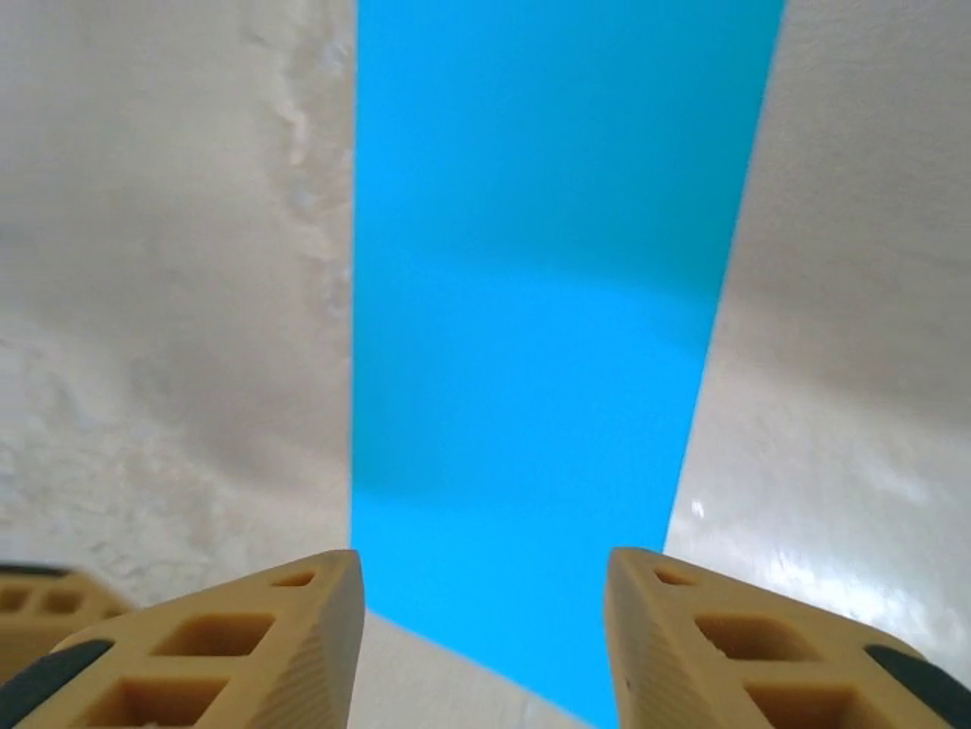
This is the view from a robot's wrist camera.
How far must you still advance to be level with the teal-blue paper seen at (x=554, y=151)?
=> about 2.8 inches
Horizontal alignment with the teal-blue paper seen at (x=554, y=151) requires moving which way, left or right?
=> right
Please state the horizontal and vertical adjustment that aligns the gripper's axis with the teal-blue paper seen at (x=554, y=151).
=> right by 0.6 inches, then up by 2.1 inches
